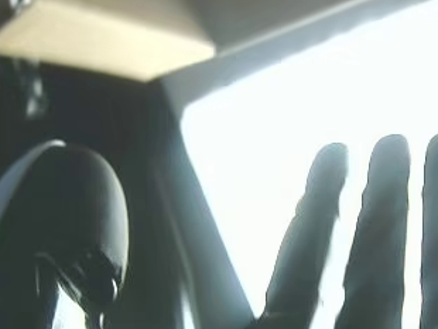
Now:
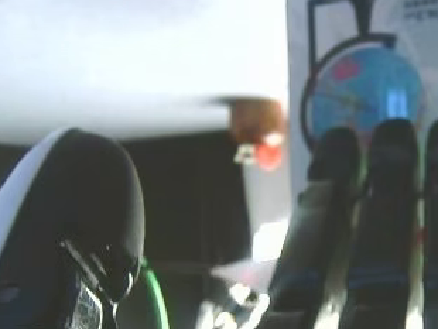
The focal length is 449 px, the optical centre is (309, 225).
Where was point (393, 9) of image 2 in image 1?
out of view
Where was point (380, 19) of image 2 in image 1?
out of view
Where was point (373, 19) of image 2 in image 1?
out of view
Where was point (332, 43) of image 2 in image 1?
out of view
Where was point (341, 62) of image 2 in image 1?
out of view
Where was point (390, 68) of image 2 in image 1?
out of view
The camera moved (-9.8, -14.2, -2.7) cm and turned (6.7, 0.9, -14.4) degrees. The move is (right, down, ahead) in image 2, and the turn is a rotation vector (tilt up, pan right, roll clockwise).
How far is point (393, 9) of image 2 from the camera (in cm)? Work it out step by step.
In image 1: out of view, so can't triangulate
Depth by eye ≈ 20.5 cm
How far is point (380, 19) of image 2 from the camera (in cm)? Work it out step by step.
In image 1: out of view, so can't triangulate
Depth by eye ≈ 20.7 cm
